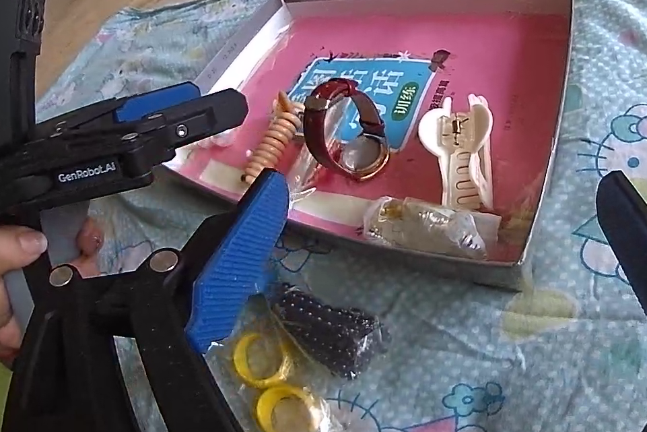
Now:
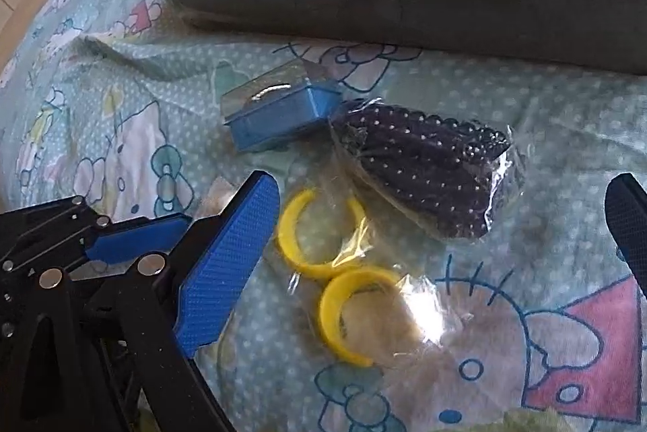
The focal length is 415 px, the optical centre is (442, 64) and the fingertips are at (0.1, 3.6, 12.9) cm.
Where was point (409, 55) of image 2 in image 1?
[324, 250]
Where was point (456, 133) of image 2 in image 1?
[340, 318]
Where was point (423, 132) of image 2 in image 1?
[319, 315]
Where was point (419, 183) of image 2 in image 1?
[318, 344]
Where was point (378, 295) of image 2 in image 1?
[295, 403]
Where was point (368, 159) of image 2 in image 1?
[287, 326]
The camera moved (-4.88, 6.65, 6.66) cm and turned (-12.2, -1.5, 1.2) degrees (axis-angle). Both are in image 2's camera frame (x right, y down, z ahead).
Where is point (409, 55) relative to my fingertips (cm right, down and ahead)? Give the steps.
Match in image 1: (324, 250)
Lens distortion: too large to triangulate
Depth ≈ 17.5 cm
Right of the camera = (x - centre x) * depth / focal length = (409 - 442) * 17.5 / 415 = -1.4 cm
Down from the camera = (y - centre y) * depth / focal length = (55 - 64) * 17.5 / 415 = -0.4 cm
From the fingertips = (right, down, depth) - fingertips = (-1.4, -0.4, 17.5) - (0.1, 3.6, 12.9) = (-1.5, -4.0, 4.6) cm
Would the fingertips close on that exact spot? no
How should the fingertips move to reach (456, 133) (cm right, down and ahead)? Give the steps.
Match in image 1: (340, 318)
Lens distortion: too large to triangulate
Depth ≈ 13.3 cm
Right of the camera = (x - centre x) * depth / focal length = (456 - 442) * 13.3 / 415 = 0.4 cm
Down from the camera = (y - centre y) * depth / focal length = (133 - 64) * 13.3 / 415 = 2.2 cm
From the fingertips = (right, down, depth) - fingertips = (0.4, 2.2, 13.3) - (0.1, 3.6, 12.9) = (0.3, -1.4, 0.4) cm
Would the fingertips close on that exact spot? maybe
